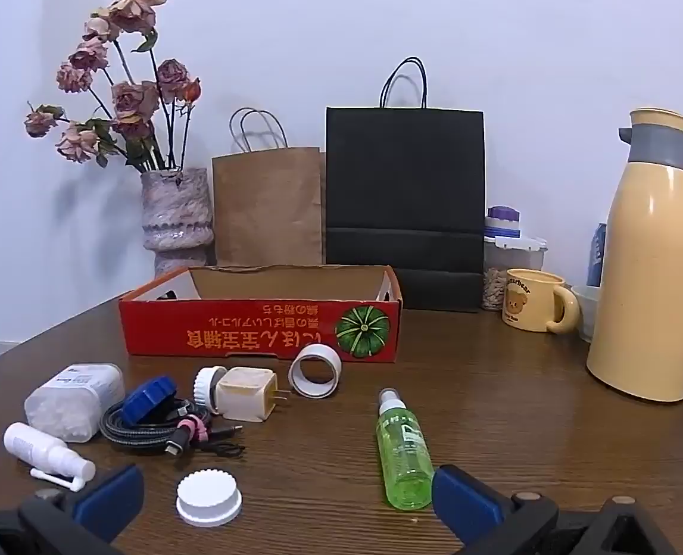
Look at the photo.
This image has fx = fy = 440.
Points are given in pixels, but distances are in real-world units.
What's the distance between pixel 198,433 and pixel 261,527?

Estimated: 10.5 cm.

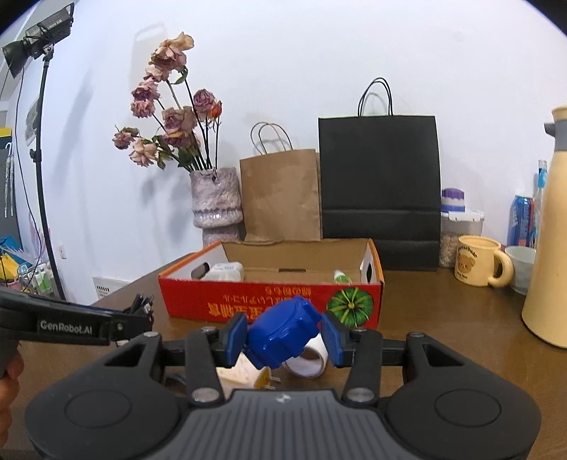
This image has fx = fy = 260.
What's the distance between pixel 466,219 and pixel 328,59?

Estimated: 50.8 cm.

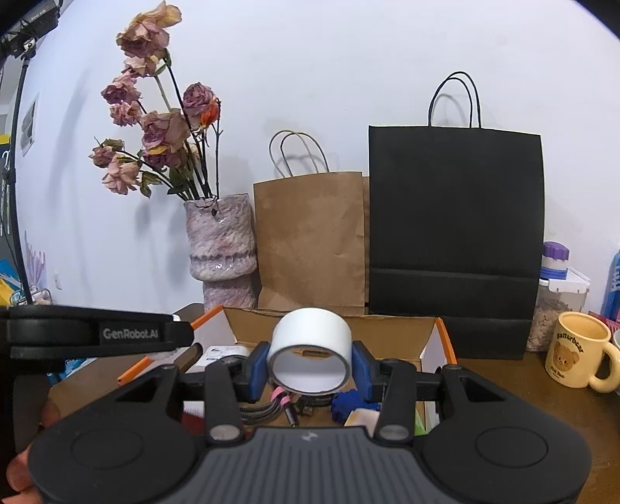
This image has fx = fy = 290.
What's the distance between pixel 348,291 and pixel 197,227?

Estimated: 28.2 cm.

